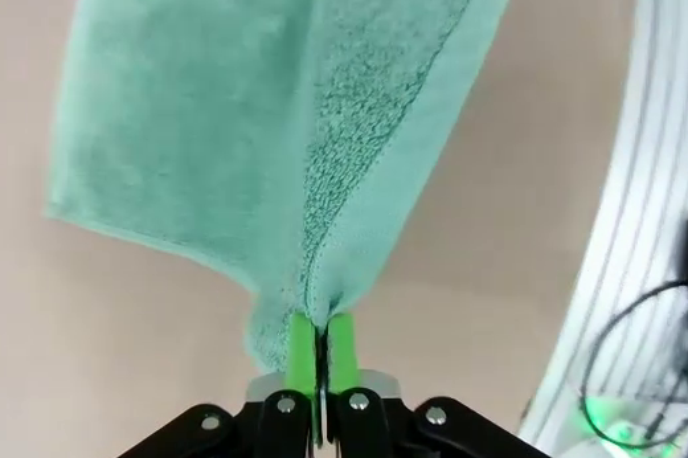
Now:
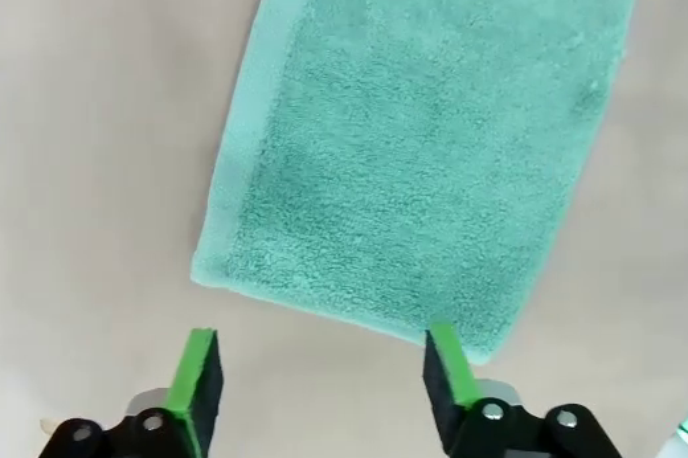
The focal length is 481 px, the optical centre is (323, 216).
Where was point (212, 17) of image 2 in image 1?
[29, 37]
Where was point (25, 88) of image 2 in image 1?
out of view
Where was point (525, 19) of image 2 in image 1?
out of view
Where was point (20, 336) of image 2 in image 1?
out of view
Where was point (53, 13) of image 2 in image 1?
out of view
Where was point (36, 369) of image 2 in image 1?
out of view
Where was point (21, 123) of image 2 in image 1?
out of view
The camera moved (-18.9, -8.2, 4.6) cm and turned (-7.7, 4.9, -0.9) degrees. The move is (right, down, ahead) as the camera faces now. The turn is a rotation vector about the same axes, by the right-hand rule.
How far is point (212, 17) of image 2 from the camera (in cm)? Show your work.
Match in image 1: (29, 37)
Lens distortion: too large to triangulate
Estimated depth ≈ 20.9 cm
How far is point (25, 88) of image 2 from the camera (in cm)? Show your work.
Match in image 1: out of view, so can't triangulate
Estimated depth ≈ 21.5 cm
